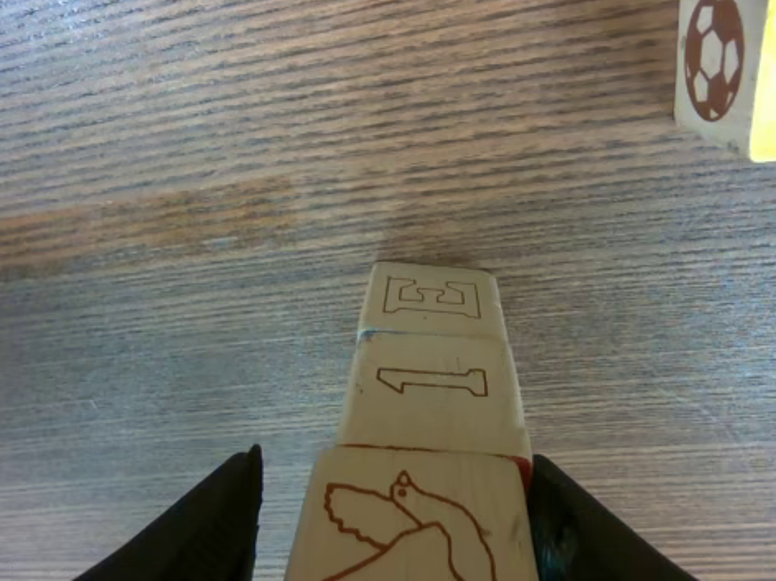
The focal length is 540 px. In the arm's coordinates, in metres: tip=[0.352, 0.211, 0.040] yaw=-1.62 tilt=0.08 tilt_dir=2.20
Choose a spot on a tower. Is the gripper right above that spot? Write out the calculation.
Tower: pixel (425, 384)
Where the gripper would land: (403, 326)
Gap right in the picture ~ 0.006 m
Gap up in the picture ~ 0.017 m, after correcting for the viewing angle (in raw pixels, the point is below the landing spot)
Picture right, in the arm's axes = (cos(yaw), sin(yaw)) = (cos(-1.62), sin(-1.62)) = (-0.049, -0.999)
Picture up, in the arm's axes = (-sin(yaw), cos(yaw)) = (0.999, -0.049)
Move = gap right * picture right + gap up * picture up = 0.006 * (-0.049, -0.999) + 0.017 * (0.999, -0.049) = (0.017, -0.007) m
Goal = tip + move = (0.352, 0.211) + (0.017, -0.007) = (0.369, 0.204) m
Distance to move = sqrt(0.017**2 + (-0.007)**2) = 0.018 m
Lined up (within 0.02 m)? 0.018 < 0.02, so yes
